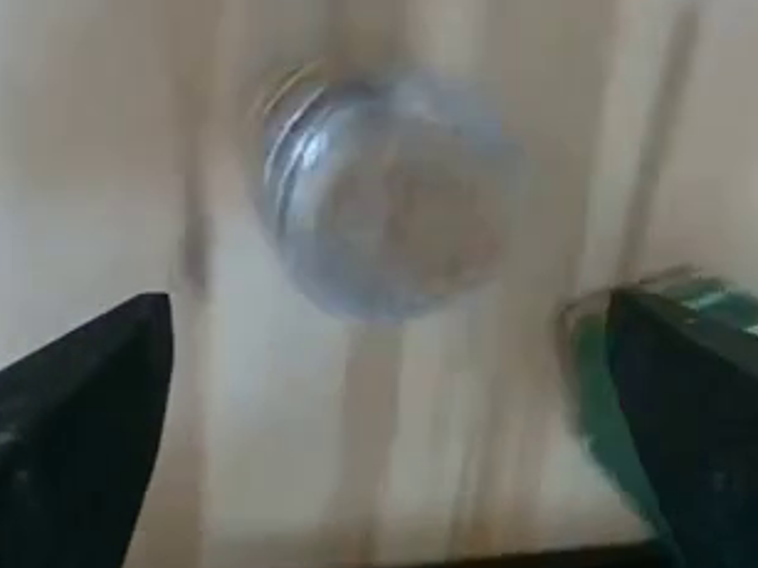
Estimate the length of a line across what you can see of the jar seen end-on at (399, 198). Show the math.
Actual span ≈ 6.0 cm
Endpoints: (255, 192), (504, 204)
Apparent span = √((504 - 255)² + (204 - 192)²) = 249 px
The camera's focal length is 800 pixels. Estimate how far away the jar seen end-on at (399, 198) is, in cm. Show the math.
Depth = focal length × actual span / apparent span = 800 × 6.0 / 249 = 19.3 cm
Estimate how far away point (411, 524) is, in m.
0.219
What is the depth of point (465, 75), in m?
0.184
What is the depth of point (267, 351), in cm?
19.4
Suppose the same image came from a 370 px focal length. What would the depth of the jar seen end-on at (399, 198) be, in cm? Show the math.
Depth = focal length × actual span / apparent span = 370 × 6.0 / 249 = 8.9 cm
